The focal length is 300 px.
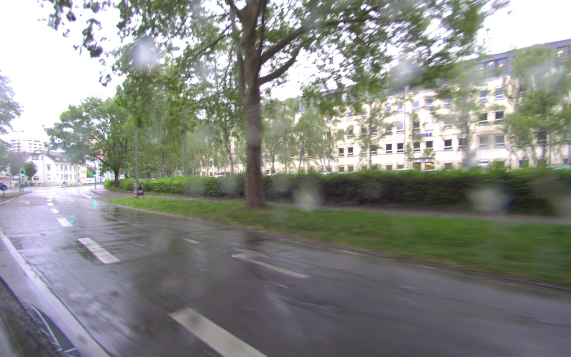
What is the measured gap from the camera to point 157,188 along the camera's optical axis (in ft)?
92.9

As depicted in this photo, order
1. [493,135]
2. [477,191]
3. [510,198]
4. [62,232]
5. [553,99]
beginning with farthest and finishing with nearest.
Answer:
[493,135], [553,99], [477,191], [510,198], [62,232]

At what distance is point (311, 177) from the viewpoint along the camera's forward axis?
16.3 meters

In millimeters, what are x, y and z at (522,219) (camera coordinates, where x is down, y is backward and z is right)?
(1273, -9200, 7492)

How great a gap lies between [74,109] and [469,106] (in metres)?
42.8

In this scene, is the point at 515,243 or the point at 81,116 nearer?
the point at 515,243

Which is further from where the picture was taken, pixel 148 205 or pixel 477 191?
pixel 148 205

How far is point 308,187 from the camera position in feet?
52.3

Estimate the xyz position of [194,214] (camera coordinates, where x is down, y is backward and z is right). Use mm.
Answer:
(1535, -12776, -3720)

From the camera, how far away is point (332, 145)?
5198cm

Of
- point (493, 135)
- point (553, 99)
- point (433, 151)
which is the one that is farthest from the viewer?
point (433, 151)

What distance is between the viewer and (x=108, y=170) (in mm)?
45455

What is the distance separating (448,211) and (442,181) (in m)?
1.19

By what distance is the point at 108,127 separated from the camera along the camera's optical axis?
41.1m

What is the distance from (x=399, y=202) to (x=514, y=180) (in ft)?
13.6

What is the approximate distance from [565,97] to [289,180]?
73.3ft

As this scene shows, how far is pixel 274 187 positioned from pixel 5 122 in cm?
4001

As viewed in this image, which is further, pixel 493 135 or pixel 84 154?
pixel 493 135

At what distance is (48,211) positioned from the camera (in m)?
16.5

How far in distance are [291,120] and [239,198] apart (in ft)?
76.8

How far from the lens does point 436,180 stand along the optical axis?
481 inches

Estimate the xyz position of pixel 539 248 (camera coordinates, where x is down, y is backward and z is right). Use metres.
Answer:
(1.34, -5.74, 5.01)

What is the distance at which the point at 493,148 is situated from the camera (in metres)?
46.4
